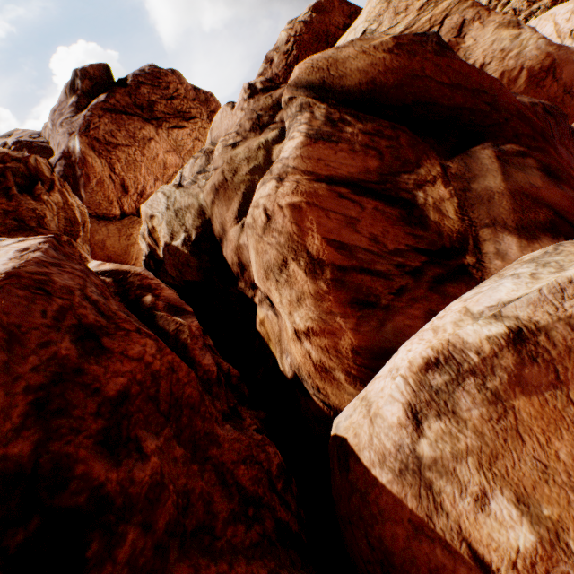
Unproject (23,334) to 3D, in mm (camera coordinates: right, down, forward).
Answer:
(-2214, 396, 2414)

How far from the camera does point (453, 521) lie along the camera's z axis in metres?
2.76

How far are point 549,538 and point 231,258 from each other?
334 inches

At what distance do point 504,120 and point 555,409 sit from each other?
7690mm

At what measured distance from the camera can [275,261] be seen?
5887mm

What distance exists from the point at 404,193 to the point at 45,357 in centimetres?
706

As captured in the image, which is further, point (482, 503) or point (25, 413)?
point (482, 503)

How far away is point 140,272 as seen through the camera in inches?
253

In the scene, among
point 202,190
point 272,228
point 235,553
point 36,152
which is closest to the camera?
point 235,553

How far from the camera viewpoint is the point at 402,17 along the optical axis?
102 feet

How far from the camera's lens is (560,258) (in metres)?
2.96

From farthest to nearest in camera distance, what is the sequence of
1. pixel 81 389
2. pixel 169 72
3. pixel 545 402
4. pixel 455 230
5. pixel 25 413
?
pixel 169 72, pixel 455 230, pixel 545 402, pixel 81 389, pixel 25 413

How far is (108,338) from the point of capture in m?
3.20

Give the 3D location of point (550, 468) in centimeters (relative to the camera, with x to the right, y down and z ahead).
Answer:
(238, 165, 260)

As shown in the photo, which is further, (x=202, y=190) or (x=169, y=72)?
(x=169, y=72)

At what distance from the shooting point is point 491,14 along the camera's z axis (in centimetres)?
2744

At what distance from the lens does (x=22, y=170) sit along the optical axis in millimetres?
9445

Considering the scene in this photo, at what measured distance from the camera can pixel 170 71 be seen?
99.1ft

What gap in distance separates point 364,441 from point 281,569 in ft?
5.50

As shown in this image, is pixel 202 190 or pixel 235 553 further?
pixel 202 190

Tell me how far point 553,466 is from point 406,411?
1.26 metres

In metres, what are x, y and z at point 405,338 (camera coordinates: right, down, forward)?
(2.22, 0.96, 5.36)

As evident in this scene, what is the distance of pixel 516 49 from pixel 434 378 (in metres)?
36.1
